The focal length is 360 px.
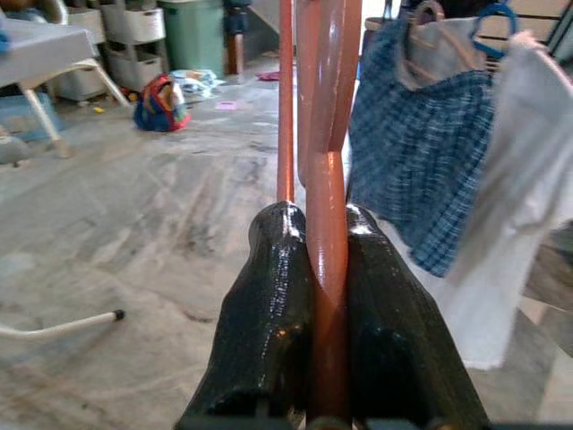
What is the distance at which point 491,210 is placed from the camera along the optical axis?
55.8cm

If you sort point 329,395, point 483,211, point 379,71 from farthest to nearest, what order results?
1. point 379,71
2. point 483,211
3. point 329,395

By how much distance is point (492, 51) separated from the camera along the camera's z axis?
527mm

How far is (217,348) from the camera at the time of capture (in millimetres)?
57

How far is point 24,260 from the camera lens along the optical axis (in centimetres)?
114.7

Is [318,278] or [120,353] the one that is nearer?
[318,278]

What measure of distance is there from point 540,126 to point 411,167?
0.20 meters

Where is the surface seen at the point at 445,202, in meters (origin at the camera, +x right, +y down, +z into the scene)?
(0.246, -0.014, 0.569)

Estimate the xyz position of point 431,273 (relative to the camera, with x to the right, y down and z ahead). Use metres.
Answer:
(0.247, 0.107, 0.625)

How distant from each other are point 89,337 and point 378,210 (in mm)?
804

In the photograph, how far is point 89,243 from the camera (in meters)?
1.21

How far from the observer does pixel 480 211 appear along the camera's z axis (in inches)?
22.65

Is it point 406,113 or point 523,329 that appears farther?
point 523,329

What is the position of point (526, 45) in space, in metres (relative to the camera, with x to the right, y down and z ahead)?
(0.321, -0.223, 0.488)

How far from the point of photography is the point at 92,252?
118.2 cm

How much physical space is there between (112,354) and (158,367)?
5.03 inches

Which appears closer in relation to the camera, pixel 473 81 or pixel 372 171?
pixel 473 81

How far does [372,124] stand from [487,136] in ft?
0.91

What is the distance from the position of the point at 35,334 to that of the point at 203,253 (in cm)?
49.9

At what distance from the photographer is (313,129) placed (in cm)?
7.6

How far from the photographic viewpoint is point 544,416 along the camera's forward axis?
2.738ft

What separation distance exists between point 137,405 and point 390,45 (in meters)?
0.94

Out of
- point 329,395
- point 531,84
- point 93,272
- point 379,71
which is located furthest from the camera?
point 93,272
